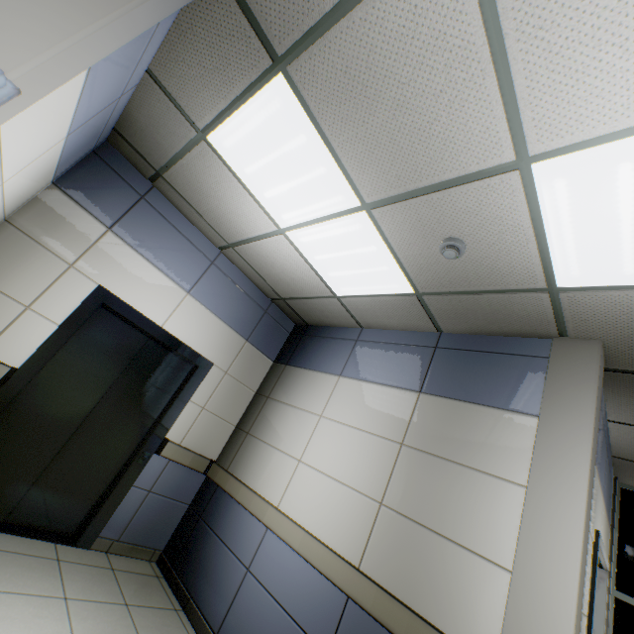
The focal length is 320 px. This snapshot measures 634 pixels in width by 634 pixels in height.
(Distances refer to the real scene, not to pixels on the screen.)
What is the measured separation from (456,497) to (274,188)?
8.98ft

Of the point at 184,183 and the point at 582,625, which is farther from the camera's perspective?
the point at 184,183

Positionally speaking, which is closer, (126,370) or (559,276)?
(559,276)

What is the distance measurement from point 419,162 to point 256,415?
342 cm

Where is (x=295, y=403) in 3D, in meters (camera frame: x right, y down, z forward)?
(-0.26, 1.04, 3.82)

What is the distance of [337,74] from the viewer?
66.0 inches

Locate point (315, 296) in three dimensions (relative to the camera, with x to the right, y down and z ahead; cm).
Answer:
(-2, -25, 384)

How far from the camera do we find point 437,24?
1.33 m

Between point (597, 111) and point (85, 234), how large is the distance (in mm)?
3811

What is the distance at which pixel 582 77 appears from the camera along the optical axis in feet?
4.16

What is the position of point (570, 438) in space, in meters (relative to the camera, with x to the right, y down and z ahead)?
(1.67, 0.80, 2.10)

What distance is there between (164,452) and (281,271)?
2.42m

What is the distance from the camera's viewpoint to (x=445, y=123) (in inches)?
64.2

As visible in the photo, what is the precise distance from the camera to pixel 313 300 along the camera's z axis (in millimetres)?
3949

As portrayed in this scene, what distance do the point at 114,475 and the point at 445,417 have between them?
11.1 ft

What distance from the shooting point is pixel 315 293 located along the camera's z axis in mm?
3777

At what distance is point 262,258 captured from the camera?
3660mm

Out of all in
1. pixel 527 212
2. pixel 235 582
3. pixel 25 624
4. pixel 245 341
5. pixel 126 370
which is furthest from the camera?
pixel 245 341

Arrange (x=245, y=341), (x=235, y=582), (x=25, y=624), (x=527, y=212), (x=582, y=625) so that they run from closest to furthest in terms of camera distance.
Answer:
1. (x=527, y=212)
2. (x=25, y=624)
3. (x=582, y=625)
4. (x=235, y=582)
5. (x=245, y=341)

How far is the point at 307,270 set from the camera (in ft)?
11.3

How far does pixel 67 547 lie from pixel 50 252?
108 inches

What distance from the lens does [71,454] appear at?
10.2 ft
